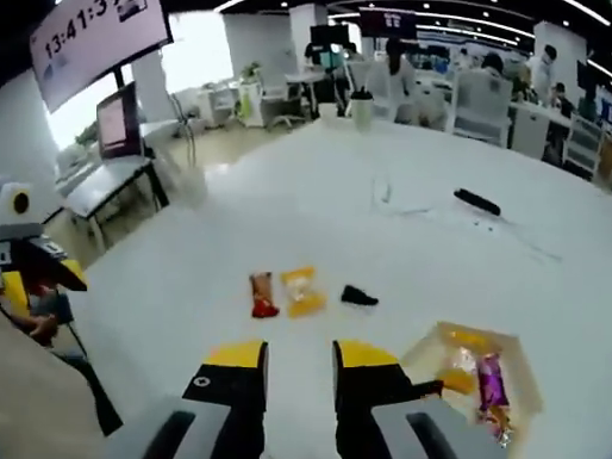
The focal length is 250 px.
Find the depth of the shallow tan container @ [486, 379]. Answer in m. Answer: The range from the camera to the shallow tan container @ [486, 379] is 0.19 m.
What's the z-distance of the red packet @ [262, 295] from the camera, in m? Answer: From where the picture was taken, the red packet @ [262, 295] is about 0.34 m away.
Guess how far the point at [293, 42] is from the lens. Answer in m. Answer: The point at [293, 42] has a depth from the camera of 5.11 m.
Find the depth of the point at [174, 149]. Answer in m. Answer: The distance between the lens and the point at [174, 149] is 3.64 m.
Camera-to-point at [407, 22] range, in m? Answer: Relative to the camera, the point at [407, 22] sits at a depth of 1.79 m.
